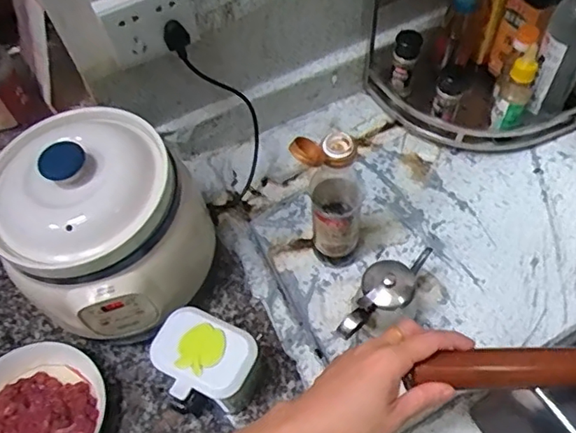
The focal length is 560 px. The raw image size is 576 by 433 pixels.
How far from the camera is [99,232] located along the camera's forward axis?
22.52 inches

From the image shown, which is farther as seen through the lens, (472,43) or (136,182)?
(472,43)

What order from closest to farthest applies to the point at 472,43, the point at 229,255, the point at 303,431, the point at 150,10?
the point at 303,431
the point at 150,10
the point at 229,255
the point at 472,43

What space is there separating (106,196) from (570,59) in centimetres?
62.8

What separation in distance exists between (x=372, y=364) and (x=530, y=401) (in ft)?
1.63

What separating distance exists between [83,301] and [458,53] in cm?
64.2

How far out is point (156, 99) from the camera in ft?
2.54

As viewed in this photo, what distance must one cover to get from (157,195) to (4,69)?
27.4 cm

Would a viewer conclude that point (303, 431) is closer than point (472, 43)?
Yes

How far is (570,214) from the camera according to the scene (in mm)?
791

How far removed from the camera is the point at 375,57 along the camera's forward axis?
2.933ft

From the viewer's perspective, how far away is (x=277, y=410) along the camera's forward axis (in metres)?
0.39

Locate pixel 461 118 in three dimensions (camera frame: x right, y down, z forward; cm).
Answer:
(28.8, -16.3, 92.7)

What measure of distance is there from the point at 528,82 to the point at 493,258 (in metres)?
0.25

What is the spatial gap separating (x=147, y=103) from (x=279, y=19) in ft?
0.71

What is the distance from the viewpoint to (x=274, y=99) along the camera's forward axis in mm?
859

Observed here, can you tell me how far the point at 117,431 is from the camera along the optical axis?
0.65 m

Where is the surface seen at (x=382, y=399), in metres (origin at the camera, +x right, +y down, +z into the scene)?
(0.064, 0.125, 0.374)

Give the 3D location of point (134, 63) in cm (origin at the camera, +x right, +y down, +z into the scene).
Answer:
(-18.6, -18.5, 68.0)

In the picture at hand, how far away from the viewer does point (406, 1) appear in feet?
2.78

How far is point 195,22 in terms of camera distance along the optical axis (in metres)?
0.70

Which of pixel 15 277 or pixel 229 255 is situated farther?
pixel 229 255

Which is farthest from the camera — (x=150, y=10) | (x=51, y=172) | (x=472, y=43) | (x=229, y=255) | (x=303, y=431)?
(x=472, y=43)
